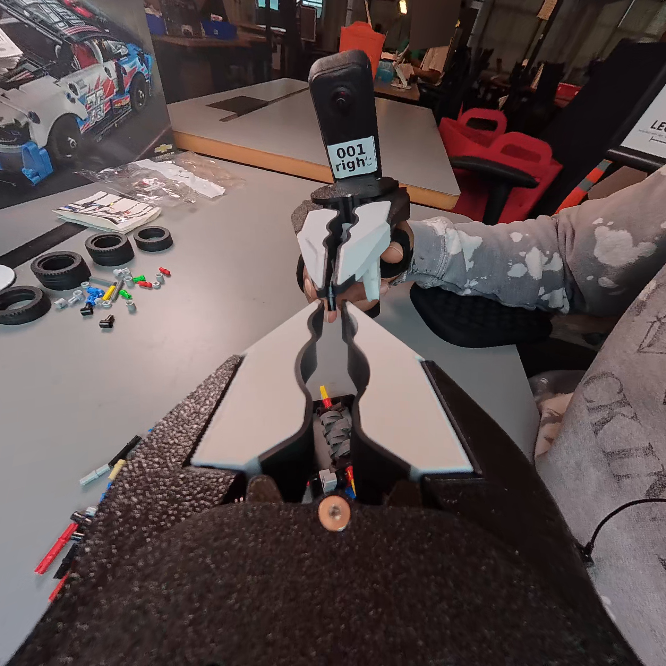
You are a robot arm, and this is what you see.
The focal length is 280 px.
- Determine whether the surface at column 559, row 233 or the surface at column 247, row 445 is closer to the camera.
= surface at column 247, row 445
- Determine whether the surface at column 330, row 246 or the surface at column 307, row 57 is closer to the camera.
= surface at column 330, row 246
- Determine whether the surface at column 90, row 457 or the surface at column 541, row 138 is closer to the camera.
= surface at column 90, row 457
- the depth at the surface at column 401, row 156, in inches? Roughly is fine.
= 29
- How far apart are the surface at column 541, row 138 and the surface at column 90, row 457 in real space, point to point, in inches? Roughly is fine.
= 58
